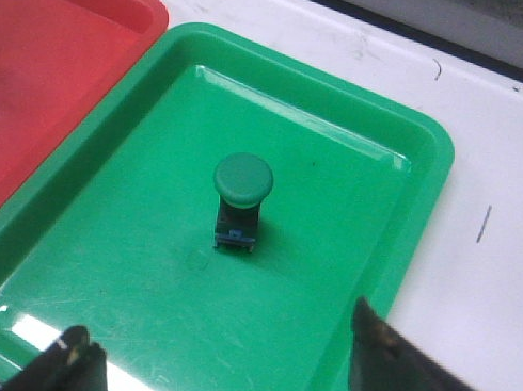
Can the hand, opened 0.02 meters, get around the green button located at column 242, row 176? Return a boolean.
False
